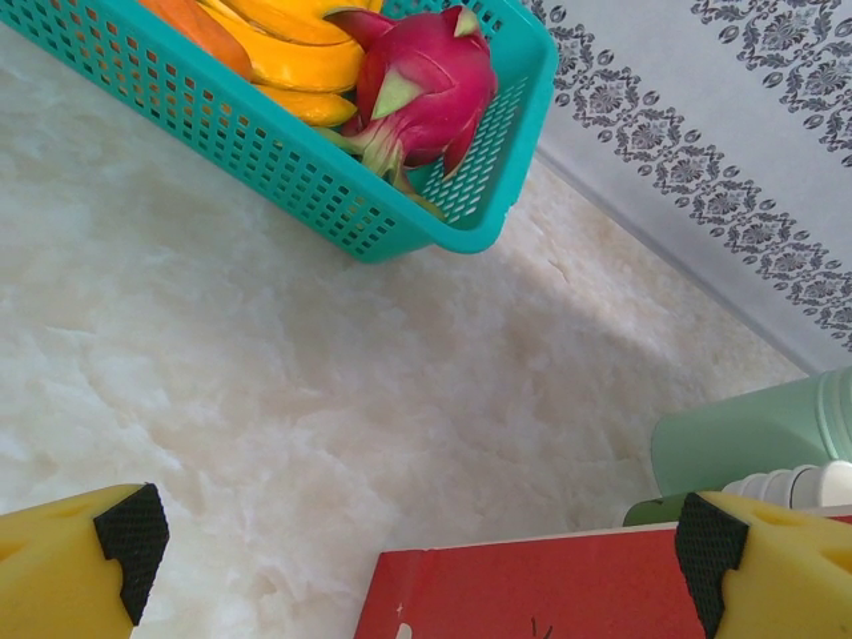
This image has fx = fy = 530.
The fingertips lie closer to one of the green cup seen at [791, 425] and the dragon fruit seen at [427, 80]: the dragon fruit.
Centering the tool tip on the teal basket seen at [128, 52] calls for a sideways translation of 15.4 cm to the left.
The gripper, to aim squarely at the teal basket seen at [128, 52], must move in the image up.
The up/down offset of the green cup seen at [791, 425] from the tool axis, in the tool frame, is 15.3 cm down.
